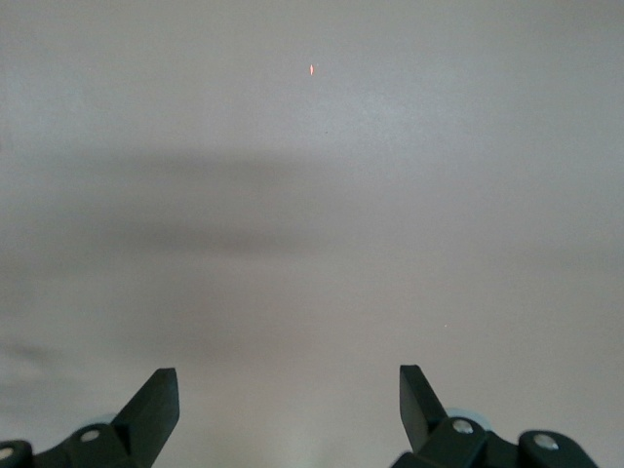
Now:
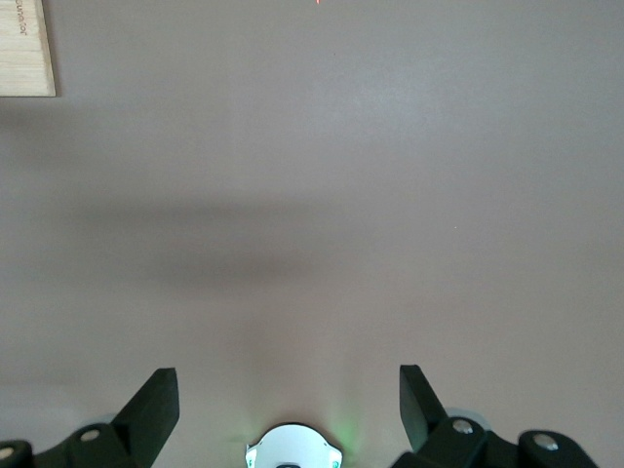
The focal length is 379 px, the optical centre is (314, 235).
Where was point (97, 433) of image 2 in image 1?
on the gripper
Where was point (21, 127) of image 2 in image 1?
out of view
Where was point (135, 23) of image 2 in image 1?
[91, 77]
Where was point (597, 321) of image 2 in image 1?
[583, 428]
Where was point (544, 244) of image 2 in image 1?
[536, 348]
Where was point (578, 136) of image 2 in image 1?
[581, 240]
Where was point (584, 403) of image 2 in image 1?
out of view
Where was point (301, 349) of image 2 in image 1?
[266, 444]
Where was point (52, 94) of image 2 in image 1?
out of view
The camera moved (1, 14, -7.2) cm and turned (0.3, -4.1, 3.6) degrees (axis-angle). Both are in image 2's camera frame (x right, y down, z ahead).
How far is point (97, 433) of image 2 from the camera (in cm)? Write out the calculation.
In image 1: it moves with the camera, so can't triangulate
Depth ≈ 10.5 cm
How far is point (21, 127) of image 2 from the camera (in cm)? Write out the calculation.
In image 1: out of view, so can't triangulate
Depth ≈ 61.1 cm
